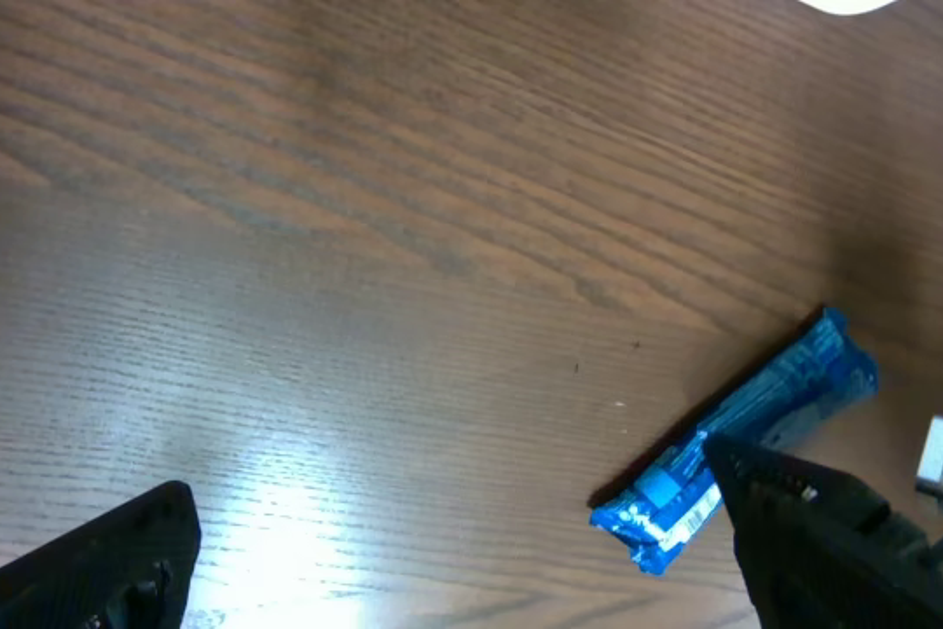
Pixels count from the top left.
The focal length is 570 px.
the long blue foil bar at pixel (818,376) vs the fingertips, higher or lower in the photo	higher
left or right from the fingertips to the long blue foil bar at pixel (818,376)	right
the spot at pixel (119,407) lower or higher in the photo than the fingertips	higher
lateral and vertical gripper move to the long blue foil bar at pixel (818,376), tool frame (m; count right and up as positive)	(0.215, -0.111)
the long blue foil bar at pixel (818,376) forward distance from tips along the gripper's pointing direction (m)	0.221
